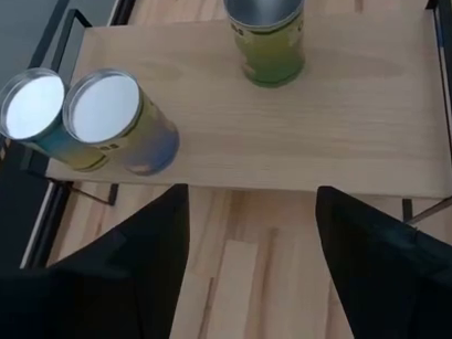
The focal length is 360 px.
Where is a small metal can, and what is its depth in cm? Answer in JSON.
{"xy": [116, 122], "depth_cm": 27.9}
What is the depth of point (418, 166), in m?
0.315
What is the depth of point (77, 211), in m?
0.531
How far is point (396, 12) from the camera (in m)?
0.373
